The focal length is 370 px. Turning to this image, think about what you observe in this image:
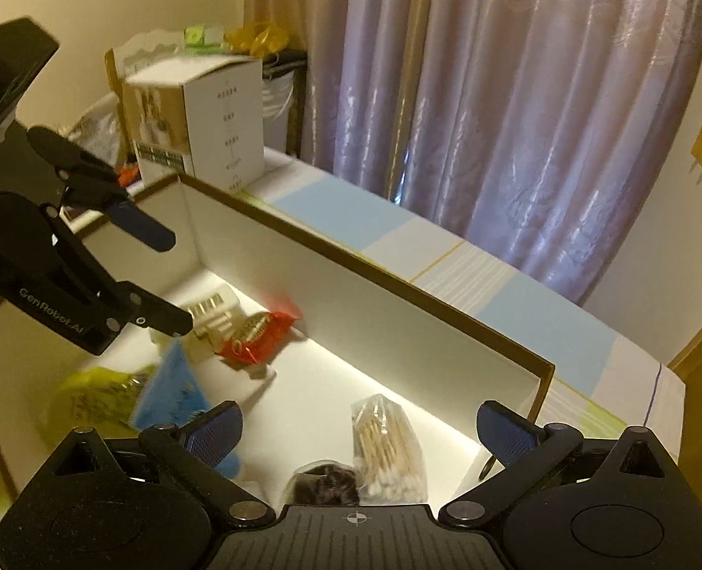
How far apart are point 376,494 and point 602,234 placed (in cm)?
121.7

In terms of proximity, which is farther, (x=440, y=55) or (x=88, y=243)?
(x=440, y=55)

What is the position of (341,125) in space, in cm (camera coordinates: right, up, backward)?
(-4.2, 66.5, -144.2)

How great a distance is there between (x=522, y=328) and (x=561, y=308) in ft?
0.23

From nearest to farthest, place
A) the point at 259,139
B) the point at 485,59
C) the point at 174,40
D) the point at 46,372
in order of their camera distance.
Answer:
the point at 46,372, the point at 259,139, the point at 485,59, the point at 174,40

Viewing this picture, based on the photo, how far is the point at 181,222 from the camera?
0.34m

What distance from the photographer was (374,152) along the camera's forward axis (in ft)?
4.63

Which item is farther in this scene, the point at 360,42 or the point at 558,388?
the point at 360,42

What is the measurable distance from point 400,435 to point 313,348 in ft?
0.37

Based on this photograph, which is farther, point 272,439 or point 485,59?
point 485,59

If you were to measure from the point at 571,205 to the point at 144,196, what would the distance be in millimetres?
1233

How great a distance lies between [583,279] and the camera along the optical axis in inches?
46.11

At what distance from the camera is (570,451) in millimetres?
70

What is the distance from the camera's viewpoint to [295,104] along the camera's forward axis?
1.48 m

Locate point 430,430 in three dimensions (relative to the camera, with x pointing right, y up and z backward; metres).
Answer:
(0.061, -0.112, -0.268)

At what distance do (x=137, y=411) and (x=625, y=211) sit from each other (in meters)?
1.29

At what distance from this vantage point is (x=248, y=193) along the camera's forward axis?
0.49 m

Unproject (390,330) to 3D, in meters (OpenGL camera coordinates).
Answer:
(0.027, -0.030, -0.245)

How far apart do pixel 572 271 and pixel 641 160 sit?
507 millimetres

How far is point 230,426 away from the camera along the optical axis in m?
0.11

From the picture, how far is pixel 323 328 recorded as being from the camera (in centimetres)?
29.7

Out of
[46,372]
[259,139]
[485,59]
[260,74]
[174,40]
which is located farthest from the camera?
[174,40]

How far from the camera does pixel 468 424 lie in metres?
0.25
